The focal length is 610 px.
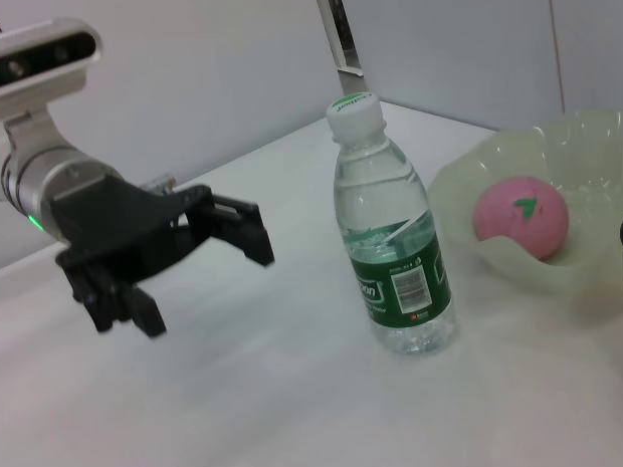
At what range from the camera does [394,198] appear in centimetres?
37.1

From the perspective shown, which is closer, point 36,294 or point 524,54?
point 524,54

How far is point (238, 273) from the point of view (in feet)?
1.979

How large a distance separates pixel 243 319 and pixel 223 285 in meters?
0.073

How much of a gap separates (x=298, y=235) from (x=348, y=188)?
26.3 cm

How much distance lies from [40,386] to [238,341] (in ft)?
0.612

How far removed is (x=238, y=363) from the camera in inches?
18.90

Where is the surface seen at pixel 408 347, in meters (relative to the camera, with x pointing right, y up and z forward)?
(0.067, -0.079, 0.420)

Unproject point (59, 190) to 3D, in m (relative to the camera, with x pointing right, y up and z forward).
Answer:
(-0.148, 0.025, 0.362)

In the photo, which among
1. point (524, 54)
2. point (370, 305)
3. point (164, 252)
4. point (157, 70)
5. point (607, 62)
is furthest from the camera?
point (157, 70)

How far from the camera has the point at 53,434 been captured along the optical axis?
1.562ft

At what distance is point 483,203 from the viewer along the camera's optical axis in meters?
0.472

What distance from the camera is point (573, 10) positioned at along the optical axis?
0.527 meters

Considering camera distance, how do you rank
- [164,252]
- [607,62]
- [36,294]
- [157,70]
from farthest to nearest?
[157,70] > [36,294] > [607,62] > [164,252]

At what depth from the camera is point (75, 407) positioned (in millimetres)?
497

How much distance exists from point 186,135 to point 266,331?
1.463ft

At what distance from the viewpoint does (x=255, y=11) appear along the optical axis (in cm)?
84.4

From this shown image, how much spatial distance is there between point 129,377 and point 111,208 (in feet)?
0.702

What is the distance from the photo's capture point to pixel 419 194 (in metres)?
0.379

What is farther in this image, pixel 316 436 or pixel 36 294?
pixel 36 294

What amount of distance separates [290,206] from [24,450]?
1.191 ft

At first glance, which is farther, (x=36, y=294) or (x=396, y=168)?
(x=36, y=294)

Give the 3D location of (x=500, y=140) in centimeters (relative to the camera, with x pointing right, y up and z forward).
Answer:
(17.0, 8.4, 54.9)
